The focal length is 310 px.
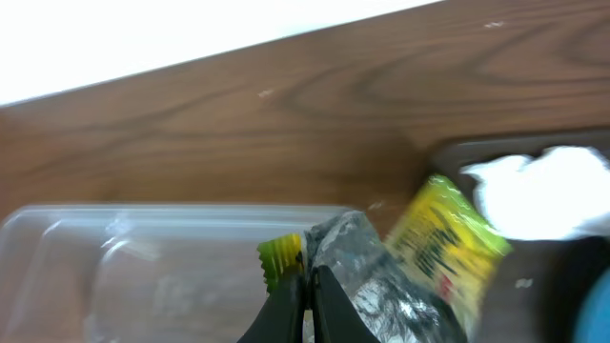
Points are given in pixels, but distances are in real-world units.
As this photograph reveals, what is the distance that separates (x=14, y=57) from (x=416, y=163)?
546 millimetres

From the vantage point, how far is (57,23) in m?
0.372

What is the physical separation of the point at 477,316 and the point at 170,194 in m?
0.329

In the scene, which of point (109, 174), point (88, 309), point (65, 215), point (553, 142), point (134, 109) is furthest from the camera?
point (134, 109)

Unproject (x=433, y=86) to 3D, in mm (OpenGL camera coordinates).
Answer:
(133, 91, -326)

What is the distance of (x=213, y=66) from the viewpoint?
42.1cm

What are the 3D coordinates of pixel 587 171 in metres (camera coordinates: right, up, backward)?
(0.219, 0.001, -0.239)

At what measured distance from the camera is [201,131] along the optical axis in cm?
38.4

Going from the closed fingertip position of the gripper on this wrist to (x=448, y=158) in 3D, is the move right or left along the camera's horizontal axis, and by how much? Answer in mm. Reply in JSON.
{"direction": "right", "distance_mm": 131}

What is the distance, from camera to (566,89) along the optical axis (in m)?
0.289

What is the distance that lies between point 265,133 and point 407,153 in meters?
0.158

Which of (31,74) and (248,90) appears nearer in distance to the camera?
(248,90)

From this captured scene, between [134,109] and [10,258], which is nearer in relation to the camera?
[10,258]

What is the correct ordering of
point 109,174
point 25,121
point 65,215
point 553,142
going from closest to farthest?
point 553,142 < point 65,215 < point 109,174 < point 25,121

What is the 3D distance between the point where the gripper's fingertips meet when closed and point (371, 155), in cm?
23.4

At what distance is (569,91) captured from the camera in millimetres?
288

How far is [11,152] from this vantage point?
466 mm

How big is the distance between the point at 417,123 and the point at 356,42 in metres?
0.132

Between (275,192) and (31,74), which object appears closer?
(275,192)

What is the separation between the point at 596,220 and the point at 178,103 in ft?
1.469

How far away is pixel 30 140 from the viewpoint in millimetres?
465

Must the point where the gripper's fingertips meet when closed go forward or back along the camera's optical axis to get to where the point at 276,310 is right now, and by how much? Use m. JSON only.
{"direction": "back", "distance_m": 0.030}

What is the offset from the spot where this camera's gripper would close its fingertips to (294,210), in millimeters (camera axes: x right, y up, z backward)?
(-12, -5, -217)

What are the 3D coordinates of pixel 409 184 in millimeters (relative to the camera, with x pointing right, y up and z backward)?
(97, -12, -293)

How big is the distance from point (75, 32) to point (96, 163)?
0.166 metres

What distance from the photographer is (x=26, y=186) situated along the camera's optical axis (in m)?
0.430

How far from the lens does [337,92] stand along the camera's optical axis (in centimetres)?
35.3
